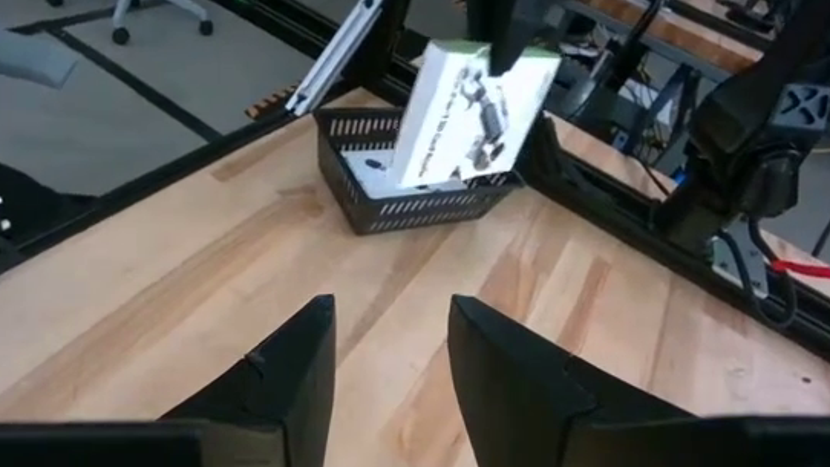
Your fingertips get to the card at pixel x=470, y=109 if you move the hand 6.2 centimetres to the right, 2.0 centimetres up and 22.4 centimetres forward.
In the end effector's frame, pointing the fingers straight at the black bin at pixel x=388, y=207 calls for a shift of 1.3 centimetres to the right and 5.4 centimetres down.
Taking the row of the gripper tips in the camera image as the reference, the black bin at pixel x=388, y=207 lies above it.
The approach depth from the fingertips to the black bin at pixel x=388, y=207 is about 25.5 centimetres.
